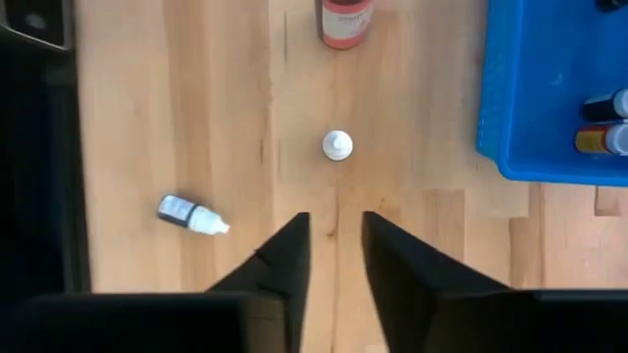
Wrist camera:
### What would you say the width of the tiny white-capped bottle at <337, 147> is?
About 2.1 centimeters.

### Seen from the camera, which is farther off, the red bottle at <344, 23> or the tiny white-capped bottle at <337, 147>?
I'd go with the tiny white-capped bottle.

